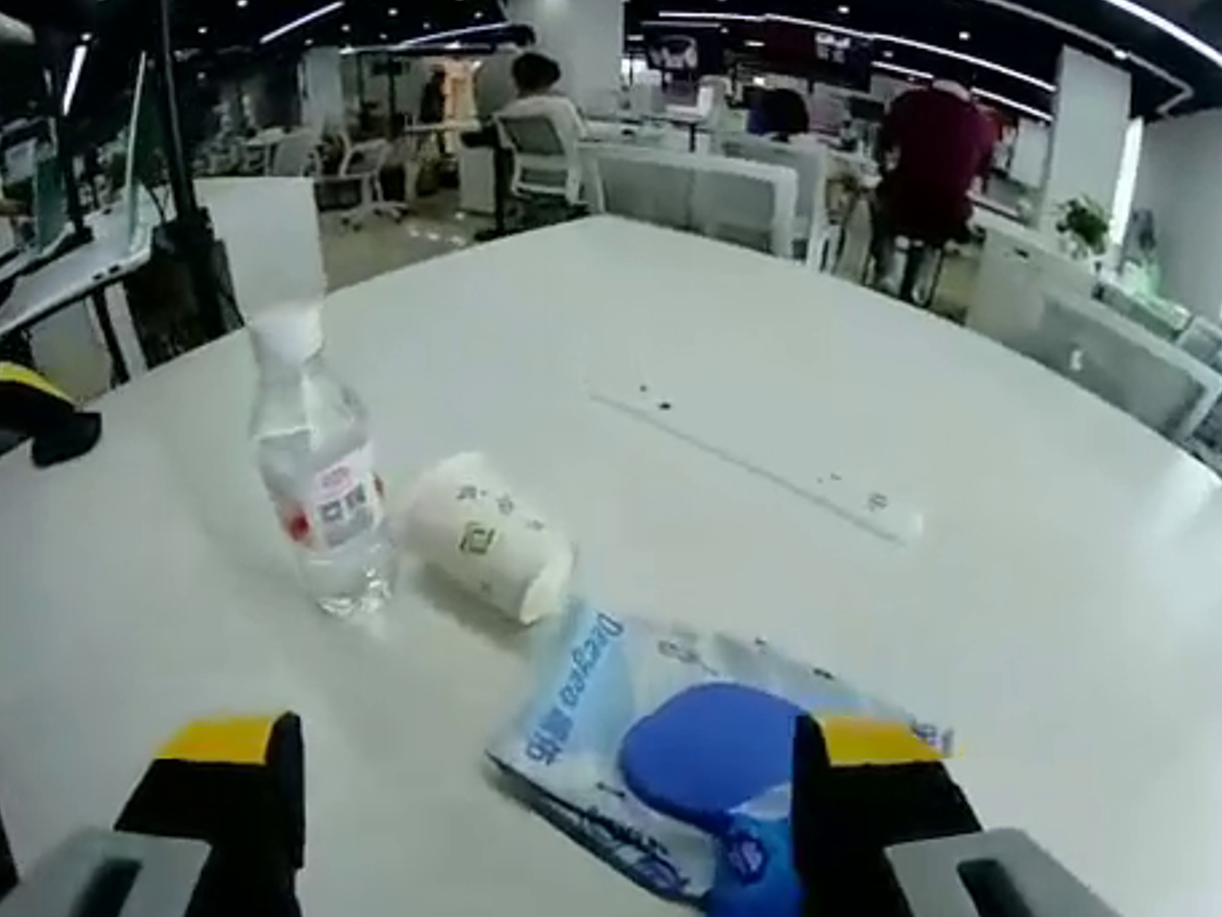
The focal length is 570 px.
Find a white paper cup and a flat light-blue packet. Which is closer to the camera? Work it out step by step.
White paper cup: pixel (489, 540), depth ≈ 29.1 cm
Flat light-blue packet: pixel (569, 701), depth ≈ 25.7 cm
Compare the depths: 25.7 < 29.1
Closer to the camera: flat light-blue packet
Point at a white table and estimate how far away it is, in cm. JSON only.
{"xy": [971, 433], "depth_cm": 47.5}
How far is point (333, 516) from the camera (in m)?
0.261
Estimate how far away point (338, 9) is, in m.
4.157
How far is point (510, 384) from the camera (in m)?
0.534
